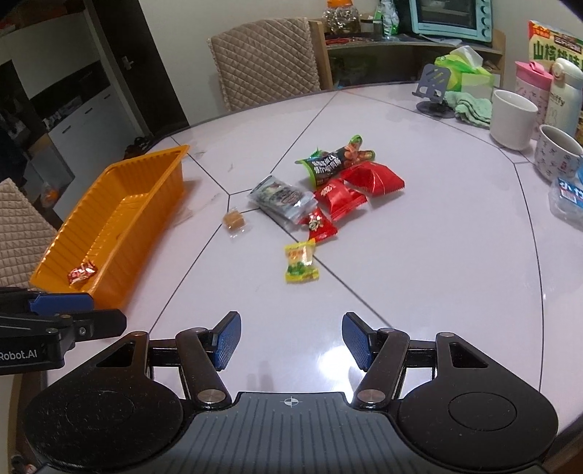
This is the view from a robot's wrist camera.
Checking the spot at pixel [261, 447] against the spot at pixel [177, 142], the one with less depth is the spot at pixel [261, 447].
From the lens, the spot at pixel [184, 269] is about 30.6 cm away.
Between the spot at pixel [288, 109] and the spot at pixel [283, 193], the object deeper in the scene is the spot at pixel [288, 109].
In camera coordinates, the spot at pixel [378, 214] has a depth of 29.7 cm.
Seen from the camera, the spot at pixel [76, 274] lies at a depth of 31.9 cm.
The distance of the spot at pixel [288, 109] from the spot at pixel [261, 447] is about 61.3 cm.
